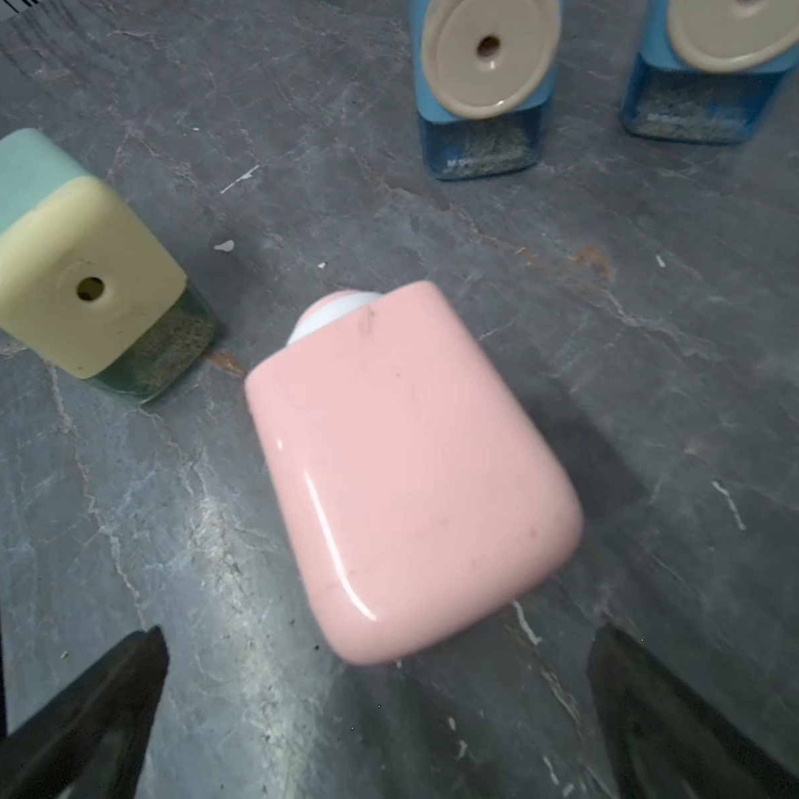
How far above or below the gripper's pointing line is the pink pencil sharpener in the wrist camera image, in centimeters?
Offset is 3.8 cm up.

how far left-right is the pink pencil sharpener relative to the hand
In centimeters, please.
0.8 cm right, roughly.

